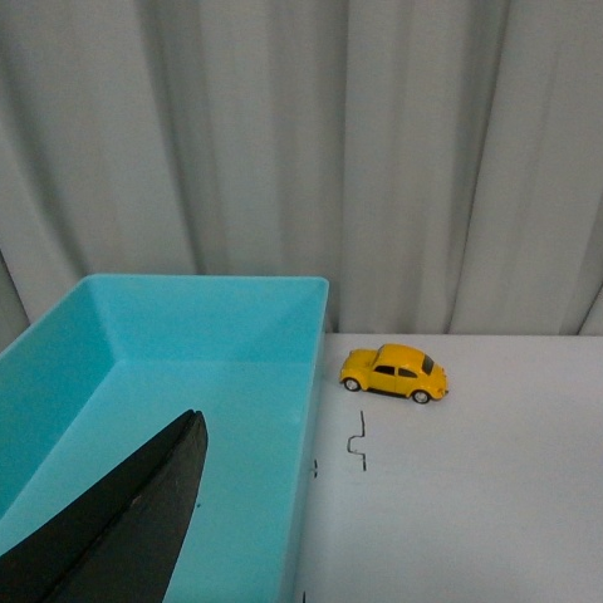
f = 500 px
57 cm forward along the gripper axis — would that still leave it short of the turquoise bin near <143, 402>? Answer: No.
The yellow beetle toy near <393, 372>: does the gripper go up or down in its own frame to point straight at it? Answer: Down.
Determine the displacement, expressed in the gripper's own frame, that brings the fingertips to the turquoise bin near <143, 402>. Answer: 21.2 cm left, 25.0 cm down, 29.5 cm forward.
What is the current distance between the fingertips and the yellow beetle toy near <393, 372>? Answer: 37.6 cm.
